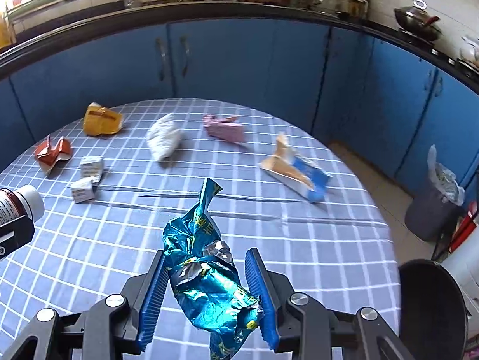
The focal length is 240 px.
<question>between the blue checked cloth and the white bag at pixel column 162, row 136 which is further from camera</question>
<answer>Depth comparison of the blue checked cloth and the white bag at pixel column 162, row 136: the farther is the white bag.</answer>
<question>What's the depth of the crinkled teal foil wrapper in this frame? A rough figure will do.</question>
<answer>The crinkled teal foil wrapper lies at roughly 9 cm from the camera.</answer>
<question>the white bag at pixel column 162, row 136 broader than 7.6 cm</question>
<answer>no</answer>
